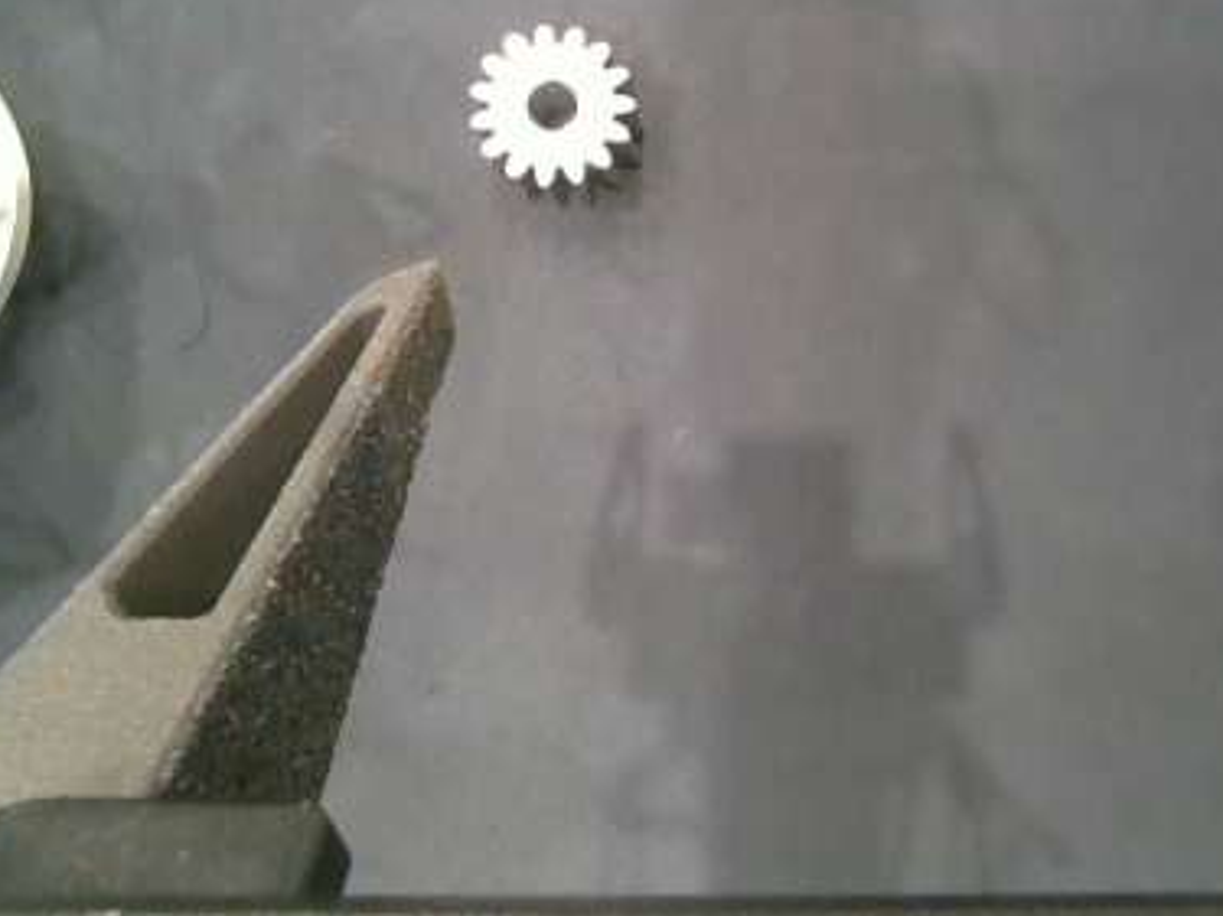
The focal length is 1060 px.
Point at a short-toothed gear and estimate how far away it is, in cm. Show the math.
Pixel: (556, 118)
Opposite edges: (473, 116), (632, 96)
Size in the image = √((632 - 473)² + (116 - 96)²) = 160 px
Real size ≈ 4.9 cm
Distance from the camera = focal length × real size / size in the image = 1060 × 4.9 / 160 = 32.5 cm
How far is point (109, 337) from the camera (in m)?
0.344
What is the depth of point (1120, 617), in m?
0.348
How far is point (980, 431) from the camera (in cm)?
35.1
